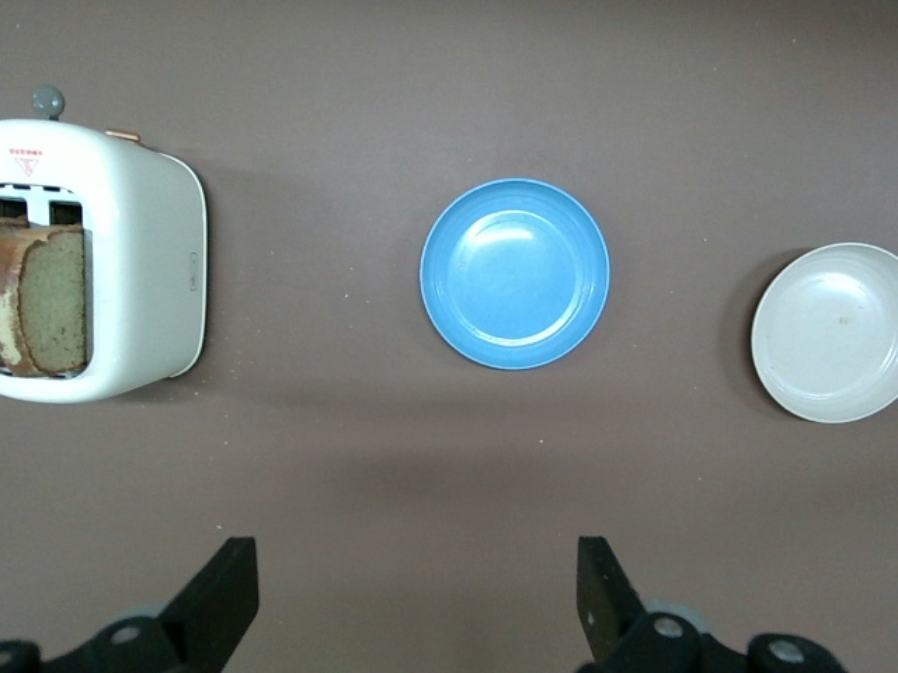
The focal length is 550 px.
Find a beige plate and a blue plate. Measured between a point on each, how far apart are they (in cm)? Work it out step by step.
Beige plate: pixel (828, 331), depth: about 60.6 cm
Blue plate: pixel (515, 272), depth: about 58.5 cm
Offset in the image plane: about 36.0 cm
Depth offset = 60.6 - 58.5 = 2.1 cm
Total distance = sqrt(offset in the image plane^2 + depth offset^2) = sqrt(36.0^2 + 2.1^2) = 36.1 cm
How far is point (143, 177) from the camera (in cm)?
45.3
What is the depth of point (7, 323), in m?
0.355
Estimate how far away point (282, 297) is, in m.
0.589
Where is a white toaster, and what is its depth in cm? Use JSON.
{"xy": [148, 267], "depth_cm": 45.7}
